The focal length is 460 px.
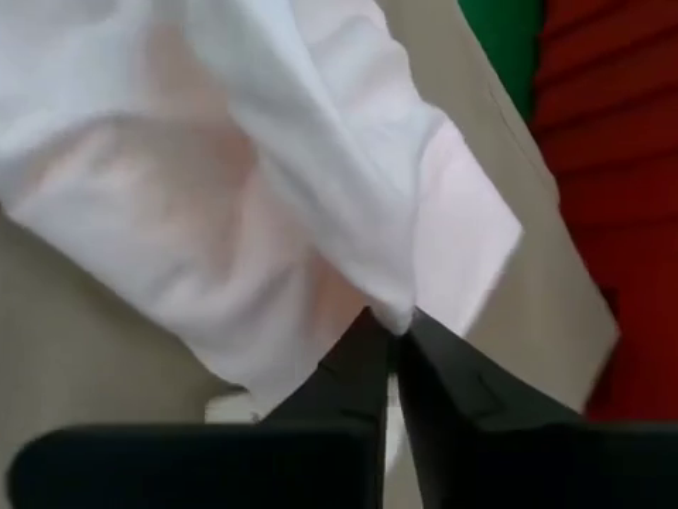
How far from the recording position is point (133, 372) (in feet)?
0.376

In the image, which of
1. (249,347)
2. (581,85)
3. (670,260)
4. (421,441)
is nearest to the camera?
(421,441)

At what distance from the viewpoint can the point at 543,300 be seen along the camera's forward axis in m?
0.178

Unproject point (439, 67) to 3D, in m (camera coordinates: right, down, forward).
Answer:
(0.039, -0.073, 0.177)

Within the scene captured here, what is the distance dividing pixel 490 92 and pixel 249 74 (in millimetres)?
131

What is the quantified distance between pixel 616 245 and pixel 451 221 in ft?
0.434

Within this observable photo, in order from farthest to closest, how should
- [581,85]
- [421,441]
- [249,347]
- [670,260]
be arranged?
[581,85] → [670,260] → [249,347] → [421,441]

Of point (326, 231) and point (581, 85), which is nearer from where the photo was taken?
point (326, 231)

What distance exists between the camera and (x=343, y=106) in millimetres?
101

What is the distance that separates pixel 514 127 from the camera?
0.190 meters

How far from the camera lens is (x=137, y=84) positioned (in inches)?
3.77

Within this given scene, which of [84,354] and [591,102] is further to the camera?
[591,102]

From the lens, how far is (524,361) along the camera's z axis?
0.168m

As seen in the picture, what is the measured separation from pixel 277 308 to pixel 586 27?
26.1cm

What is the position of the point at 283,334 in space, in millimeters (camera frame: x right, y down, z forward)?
(-13, 19, 111)

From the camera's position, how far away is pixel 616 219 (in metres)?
0.212

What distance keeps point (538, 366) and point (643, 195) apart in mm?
98

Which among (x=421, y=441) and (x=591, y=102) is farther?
(x=591, y=102)

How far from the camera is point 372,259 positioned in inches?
3.62

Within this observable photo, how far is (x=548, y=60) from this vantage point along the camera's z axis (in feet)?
0.915

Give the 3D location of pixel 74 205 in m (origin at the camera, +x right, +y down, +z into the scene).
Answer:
(-0.054, -0.010, 0.093)

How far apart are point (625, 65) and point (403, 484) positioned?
0.227 m

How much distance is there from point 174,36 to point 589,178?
210 mm
